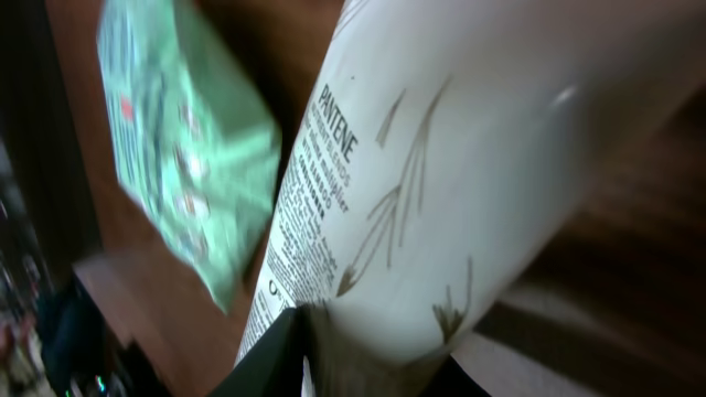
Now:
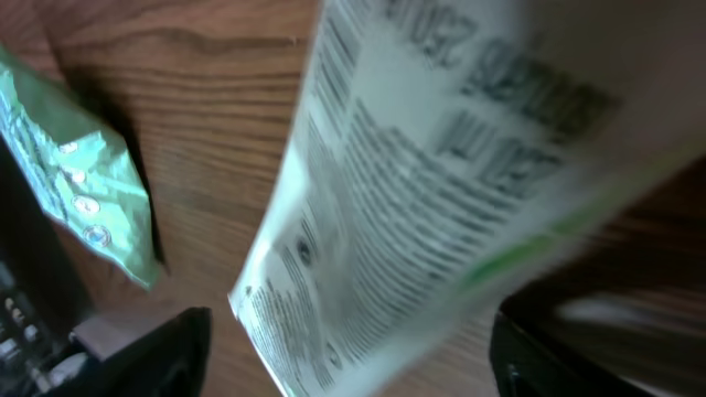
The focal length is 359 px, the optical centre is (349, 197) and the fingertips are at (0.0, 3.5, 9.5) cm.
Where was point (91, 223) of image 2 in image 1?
[188, 229]
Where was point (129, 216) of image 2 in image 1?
[240, 231]
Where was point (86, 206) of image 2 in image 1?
[191, 206]
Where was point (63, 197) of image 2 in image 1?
[164, 188]
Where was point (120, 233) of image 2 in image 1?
[221, 249]
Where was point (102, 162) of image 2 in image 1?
[242, 161]
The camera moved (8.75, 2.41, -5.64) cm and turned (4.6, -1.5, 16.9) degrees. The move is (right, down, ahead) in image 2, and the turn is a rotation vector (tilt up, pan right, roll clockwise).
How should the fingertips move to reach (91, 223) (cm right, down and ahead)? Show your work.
Match in image 1: (188, 229)
Lens distortion: small
Without the rotation = (188, 229) rotated by (-4.6, 1.5, -16.9) degrees = (217, 302)
Shift in x = 217 - 91 = 126 px
Pixels from centre = 217 - 349 = -132 px
Depth = (focal length * move right - pixels from centre * move ahead) / shift = (359 * 8.75 - (-132) * (-5.64)) / 126 = (3141.25 - 744.48) / 126 = 2396.77 / 126 = 19.0 cm
Right of the camera ≈ -13.9 cm
Down from the camera ≈ 1.4 cm
From the fingertips = (right, down, depth) - fingertips = (-13.9, 1.4, 19.0) - (0.0, 3.5, 9.5) = (-13.9, -2.1, 9.5) cm
Between the fingers? no
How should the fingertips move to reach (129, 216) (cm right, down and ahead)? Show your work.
Match in image 1: (240, 231)
Lens distortion: small
Without the rotation = (240, 231) rotated by (-4.6, 1.5, -16.9) degrees = (267, 289)
Shift in x = 267 - 129 = 138 px
Pixels from centre = 267 - 349 = -82 px
Depth = (focal length * move right - pixels from centre * move ahead) / shift = (359 * 8.75 - (-82) * (-5.64)) / 138 = (3141.25 - 462.48) / 138 = 2678.77 / 138 = 19.4 cm
Right of the camera = (x - centre x) * depth / focal length = (129 - 349) * 19.4 / 359 = -11.9 cm
Down from the camera = (y - centre y) * depth / focal length = (216 - 197) * 19.4 / 359 = 1.0 cm
From the fingertips = (right, down, depth) - fingertips = (-11.9, 1.0, 19.4) - (0.0, 3.5, 9.5) = (-11.9, -2.5, 9.9) cm
Between the fingers? no
